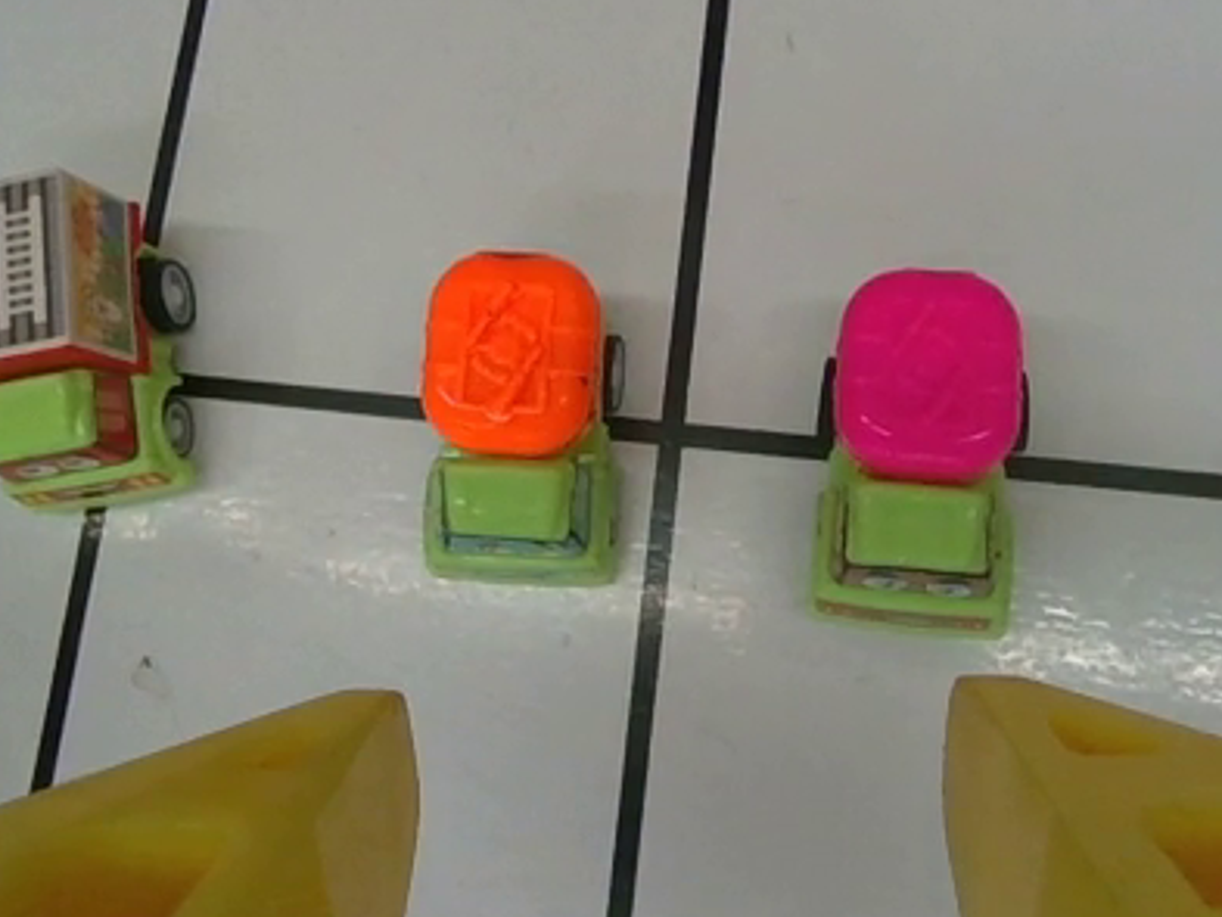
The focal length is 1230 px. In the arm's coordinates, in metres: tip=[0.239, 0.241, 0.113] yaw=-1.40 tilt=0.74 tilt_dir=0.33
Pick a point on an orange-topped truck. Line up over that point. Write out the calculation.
Orange-topped truck: pixel (517, 414)
Where the gripper would land: (772, 686)
Offset right in the picture ≈ -0.031 m
Offset up in the picture ≈ 0.039 m
Picture right, in the arm's axes = (cos(yaw), sin(yaw)) = (cos(-1.40), sin(-1.40)) = (0.170, -0.985)
Picture up, in the arm's axes = (-sin(yaw), cos(yaw)) = (0.985, 0.170)
Move = offset right × picture right + offset up × picture up = -0.031 × (0.170, -0.985) + 0.039 × (0.985, 0.170) = (0.033, 0.037) m
Goal = tip + move = (0.239, 0.241) + (0.033, 0.037) = (0.272, 0.278) m
Length of the move = √(0.033² + 0.037²) = 0.050 m
Lined up before the move (within 0.02 m)? 0.050 ≥ 0.02, so no
